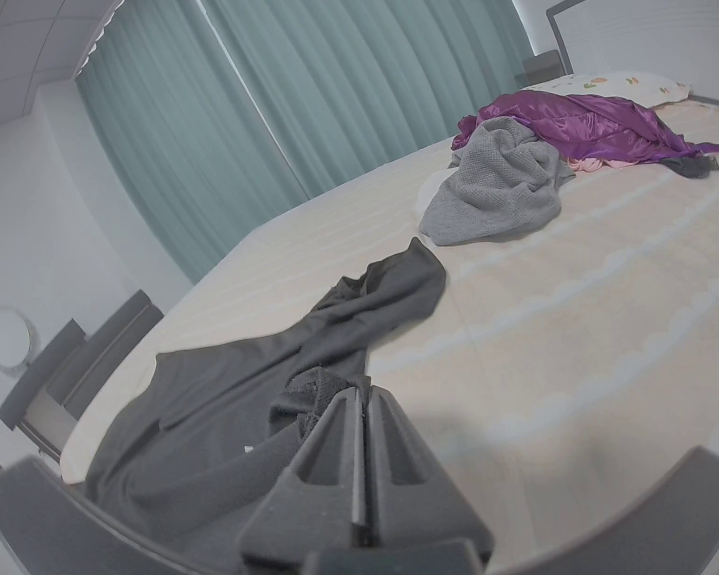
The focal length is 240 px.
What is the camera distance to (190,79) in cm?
106.8

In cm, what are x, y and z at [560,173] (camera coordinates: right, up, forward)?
(28.2, 15.4, 25.3)

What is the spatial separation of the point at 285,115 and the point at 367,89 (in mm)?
526

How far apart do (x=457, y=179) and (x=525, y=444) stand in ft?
0.899

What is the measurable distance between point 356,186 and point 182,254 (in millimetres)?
2051

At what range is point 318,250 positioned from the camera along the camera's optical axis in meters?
0.482

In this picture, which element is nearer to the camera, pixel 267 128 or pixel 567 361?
pixel 567 361

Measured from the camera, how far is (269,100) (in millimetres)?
1173

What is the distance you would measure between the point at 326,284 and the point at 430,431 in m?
0.252

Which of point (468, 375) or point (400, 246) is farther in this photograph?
point (400, 246)

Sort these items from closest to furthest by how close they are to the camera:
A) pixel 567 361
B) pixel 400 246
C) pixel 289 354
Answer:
pixel 567 361 → pixel 289 354 → pixel 400 246

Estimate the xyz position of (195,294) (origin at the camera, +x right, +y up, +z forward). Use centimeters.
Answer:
(-60.3, -3.5, 78.5)

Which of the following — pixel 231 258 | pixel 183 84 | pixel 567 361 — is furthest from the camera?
pixel 183 84

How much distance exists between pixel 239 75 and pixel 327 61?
0.585 m

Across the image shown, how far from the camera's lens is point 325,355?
0.210 metres

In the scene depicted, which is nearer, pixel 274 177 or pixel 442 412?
pixel 442 412

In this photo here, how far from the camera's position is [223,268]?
89.0 cm

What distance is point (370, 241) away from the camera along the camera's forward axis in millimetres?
399

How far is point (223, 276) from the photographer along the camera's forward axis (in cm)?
76.9

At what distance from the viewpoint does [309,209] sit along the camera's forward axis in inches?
39.35

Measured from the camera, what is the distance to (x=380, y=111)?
1175mm

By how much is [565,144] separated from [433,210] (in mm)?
237

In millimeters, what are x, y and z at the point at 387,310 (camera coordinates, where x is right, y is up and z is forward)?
(26, -22, 221)
